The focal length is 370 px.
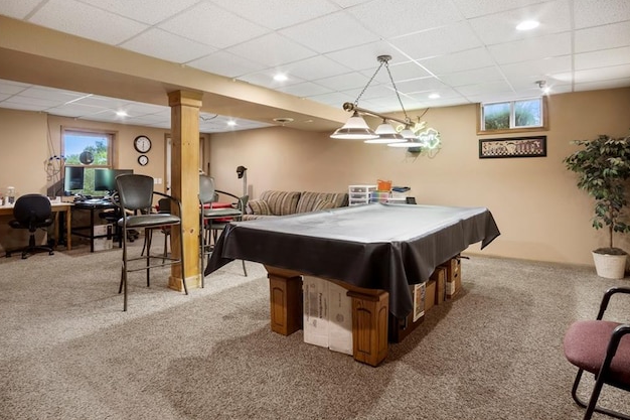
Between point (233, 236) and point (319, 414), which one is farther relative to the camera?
point (233, 236)

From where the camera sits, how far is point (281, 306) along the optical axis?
115 inches

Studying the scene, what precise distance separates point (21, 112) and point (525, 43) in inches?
302

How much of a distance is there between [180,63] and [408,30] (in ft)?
7.66

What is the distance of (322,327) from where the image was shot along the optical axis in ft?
8.90

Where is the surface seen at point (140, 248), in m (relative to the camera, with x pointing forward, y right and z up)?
(6.49, -3.02, -0.66)

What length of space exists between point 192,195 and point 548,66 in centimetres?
414

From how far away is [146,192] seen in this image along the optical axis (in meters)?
3.81

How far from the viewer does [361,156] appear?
7.10 m

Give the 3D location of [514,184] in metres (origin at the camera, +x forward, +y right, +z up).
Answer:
(5.63, 3.00, 0.38)

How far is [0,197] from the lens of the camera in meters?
6.20

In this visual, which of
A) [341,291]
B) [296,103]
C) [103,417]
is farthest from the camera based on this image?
[296,103]

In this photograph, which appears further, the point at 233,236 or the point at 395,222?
the point at 395,222

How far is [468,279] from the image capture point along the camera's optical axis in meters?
4.52

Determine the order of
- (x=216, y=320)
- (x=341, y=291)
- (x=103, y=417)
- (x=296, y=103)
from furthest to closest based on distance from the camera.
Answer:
1. (x=296, y=103)
2. (x=216, y=320)
3. (x=341, y=291)
4. (x=103, y=417)

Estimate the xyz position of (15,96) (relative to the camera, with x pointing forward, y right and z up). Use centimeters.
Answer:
(547, -437, 166)

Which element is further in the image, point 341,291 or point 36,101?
point 36,101

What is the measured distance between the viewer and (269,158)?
8686 millimetres

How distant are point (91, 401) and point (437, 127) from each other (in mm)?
5870

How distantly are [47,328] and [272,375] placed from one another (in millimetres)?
2020

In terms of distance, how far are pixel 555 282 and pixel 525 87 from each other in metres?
2.54

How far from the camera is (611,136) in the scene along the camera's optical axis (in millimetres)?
4943

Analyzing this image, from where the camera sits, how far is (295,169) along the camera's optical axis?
8.20 metres
